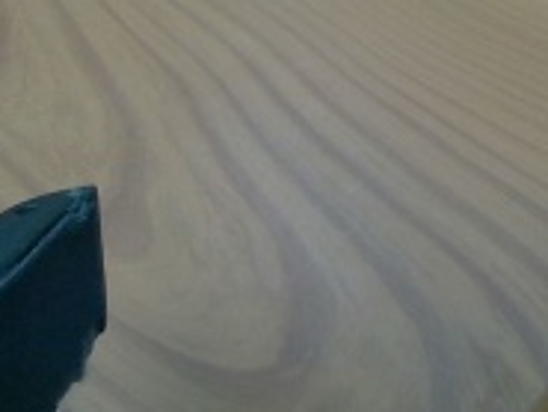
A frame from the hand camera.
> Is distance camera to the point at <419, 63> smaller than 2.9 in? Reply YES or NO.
NO
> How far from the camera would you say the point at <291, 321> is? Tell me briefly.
It's about 5.1 in away.
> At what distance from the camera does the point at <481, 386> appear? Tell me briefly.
Roughly 4.7 in.
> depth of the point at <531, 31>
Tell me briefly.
Approximately 6.7 in.
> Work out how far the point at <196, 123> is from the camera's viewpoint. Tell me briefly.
6.4 in or so.
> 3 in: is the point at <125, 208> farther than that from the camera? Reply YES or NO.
YES
